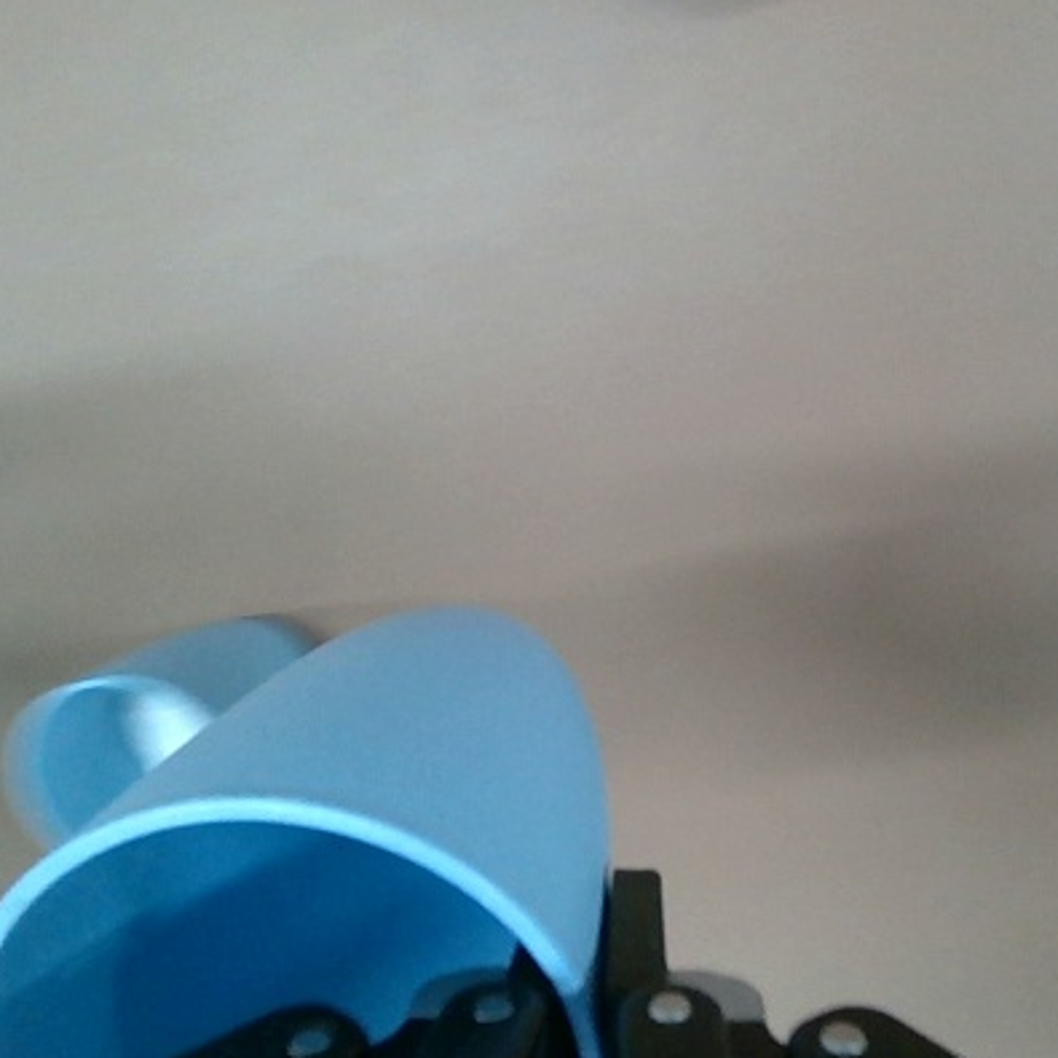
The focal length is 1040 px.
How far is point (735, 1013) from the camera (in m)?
0.13
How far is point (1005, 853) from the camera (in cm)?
46.3
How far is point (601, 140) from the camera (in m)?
0.39
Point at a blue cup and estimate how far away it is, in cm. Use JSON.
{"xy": [387, 804], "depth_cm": 13.2}
